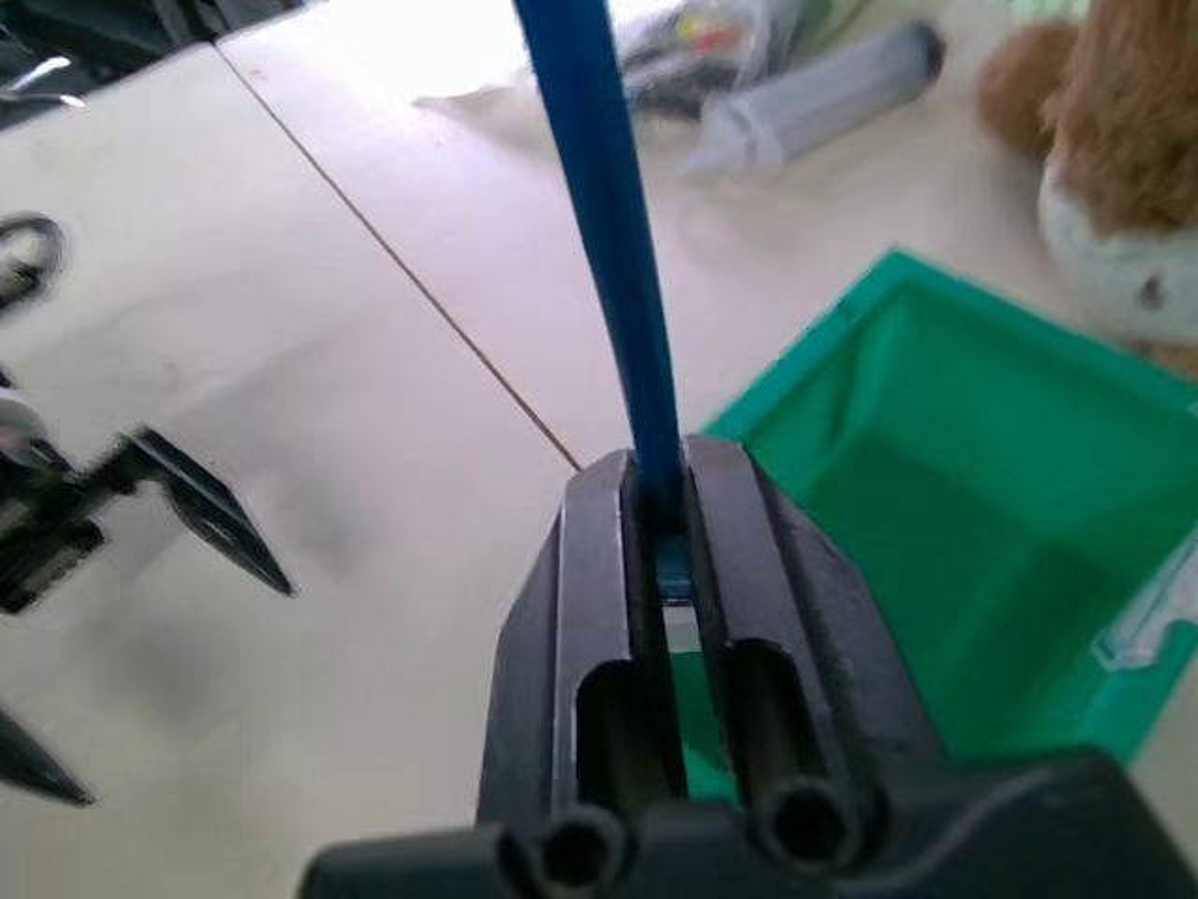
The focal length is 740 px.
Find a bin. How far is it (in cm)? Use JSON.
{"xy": [936, 504], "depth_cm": 24.5}
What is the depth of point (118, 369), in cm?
33.6
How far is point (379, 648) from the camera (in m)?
0.251
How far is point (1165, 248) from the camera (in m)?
0.216
